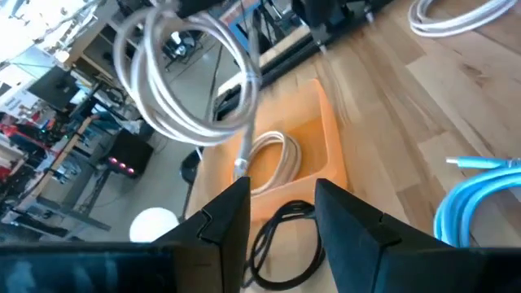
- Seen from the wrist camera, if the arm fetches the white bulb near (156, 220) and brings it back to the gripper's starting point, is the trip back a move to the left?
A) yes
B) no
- B)
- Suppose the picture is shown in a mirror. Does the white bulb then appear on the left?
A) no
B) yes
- A)
